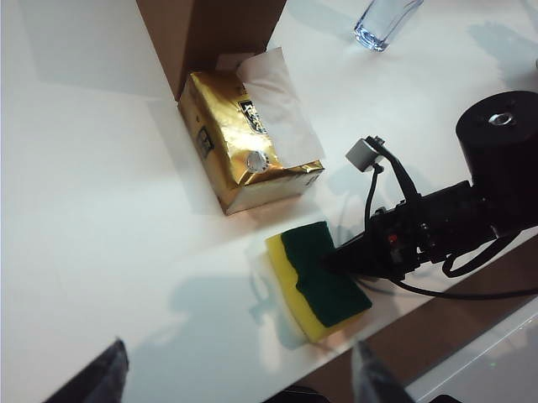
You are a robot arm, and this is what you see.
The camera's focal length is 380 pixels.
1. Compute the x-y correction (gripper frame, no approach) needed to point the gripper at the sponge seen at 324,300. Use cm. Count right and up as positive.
[5, -17]
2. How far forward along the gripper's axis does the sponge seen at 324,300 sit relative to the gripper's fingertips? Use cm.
20
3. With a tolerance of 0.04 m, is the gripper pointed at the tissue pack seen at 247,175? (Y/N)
N
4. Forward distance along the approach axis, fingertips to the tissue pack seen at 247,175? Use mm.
248
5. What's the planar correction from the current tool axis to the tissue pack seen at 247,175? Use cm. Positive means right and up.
[-2, -7]
